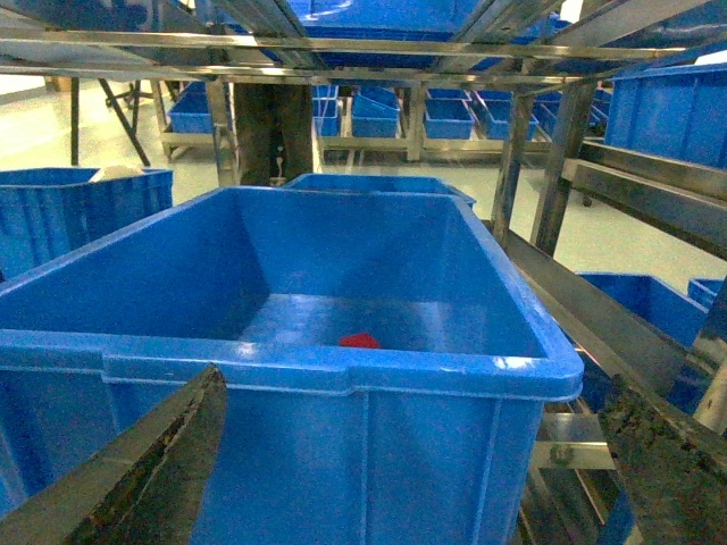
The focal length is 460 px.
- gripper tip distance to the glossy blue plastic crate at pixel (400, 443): 152 millimetres.
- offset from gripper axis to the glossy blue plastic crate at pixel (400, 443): Right 4 millimetres; down 123 millimetres.
